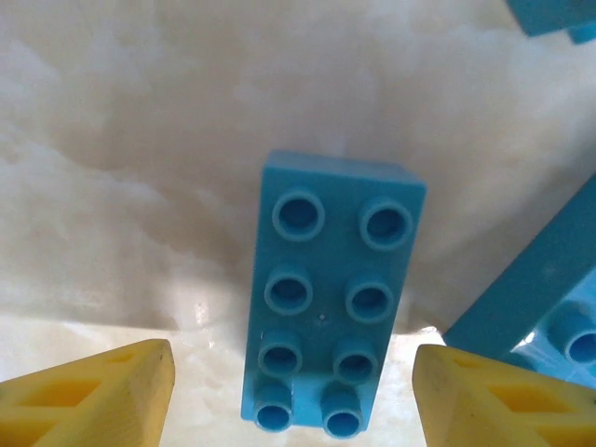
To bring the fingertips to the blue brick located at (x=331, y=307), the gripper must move 0.007 metres right, 0.023 metres up and 0.008 metres back.
